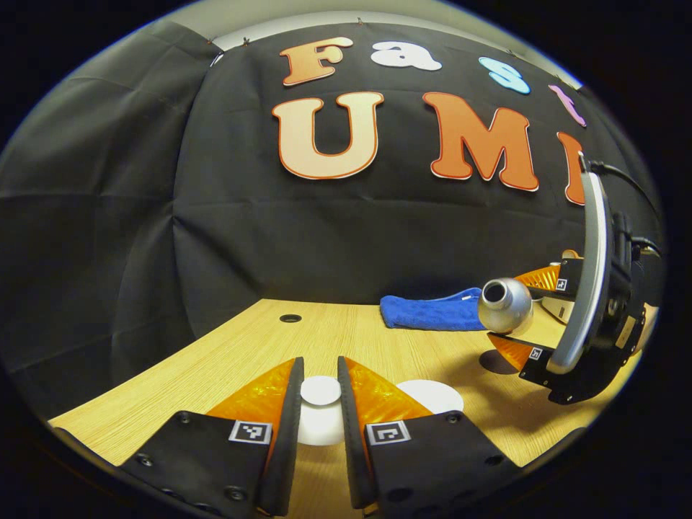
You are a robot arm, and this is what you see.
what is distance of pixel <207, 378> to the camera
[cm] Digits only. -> 24.8
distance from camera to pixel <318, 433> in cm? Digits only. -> 7.3
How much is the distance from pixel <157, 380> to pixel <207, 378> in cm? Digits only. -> 8.1
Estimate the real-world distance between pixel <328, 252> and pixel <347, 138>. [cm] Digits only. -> 37.0
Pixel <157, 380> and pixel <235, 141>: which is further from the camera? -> pixel <235, 141>
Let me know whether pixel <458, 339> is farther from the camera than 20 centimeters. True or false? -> True.
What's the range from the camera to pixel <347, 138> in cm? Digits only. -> 55.3
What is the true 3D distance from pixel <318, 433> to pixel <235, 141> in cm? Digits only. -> 75.5
